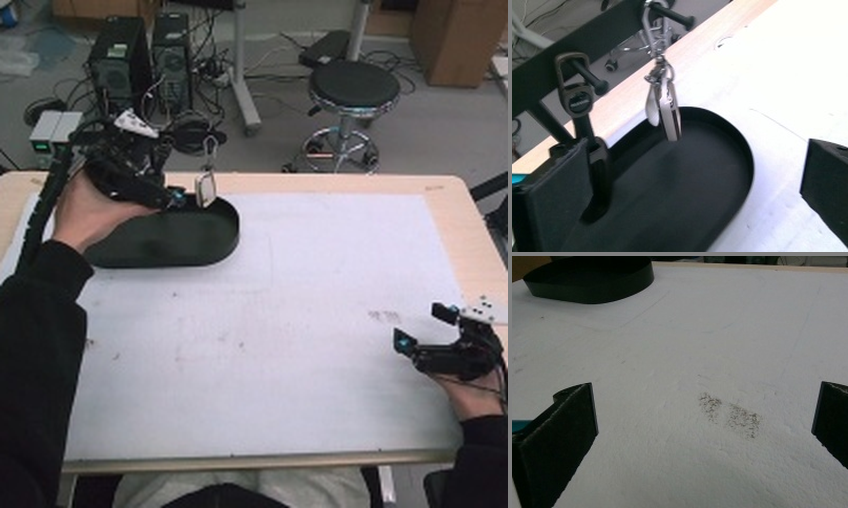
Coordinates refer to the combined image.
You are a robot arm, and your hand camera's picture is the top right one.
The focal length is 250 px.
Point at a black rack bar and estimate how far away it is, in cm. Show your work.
Pixel: (514, 93)
Edges: (519, 65), (541, 99)
Size in the image = √((541 - 519)² + (99 - 65)²) = 40 px
Real size ≈ 2.2 cm
Distance = focal length · real size / size in the image = 250 · 2.2 / 40 = 13.8 cm
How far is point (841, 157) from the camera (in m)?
0.079
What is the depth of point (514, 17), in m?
1.404
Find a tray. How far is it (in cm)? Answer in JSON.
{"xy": [715, 189], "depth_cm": 28.6}
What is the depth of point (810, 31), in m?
0.399
